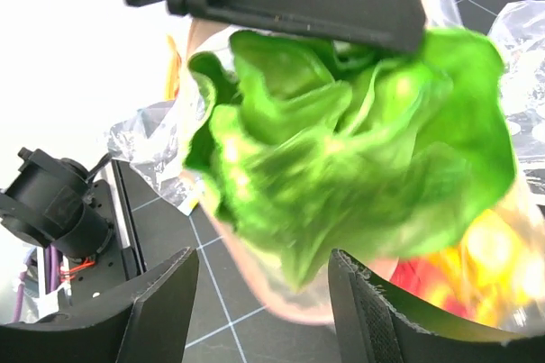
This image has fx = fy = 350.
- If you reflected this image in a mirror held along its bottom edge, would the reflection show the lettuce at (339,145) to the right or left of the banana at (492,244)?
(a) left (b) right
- a
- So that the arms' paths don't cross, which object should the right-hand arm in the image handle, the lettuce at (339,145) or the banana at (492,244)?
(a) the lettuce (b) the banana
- b
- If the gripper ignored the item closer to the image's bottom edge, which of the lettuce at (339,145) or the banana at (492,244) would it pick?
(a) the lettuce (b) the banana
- a
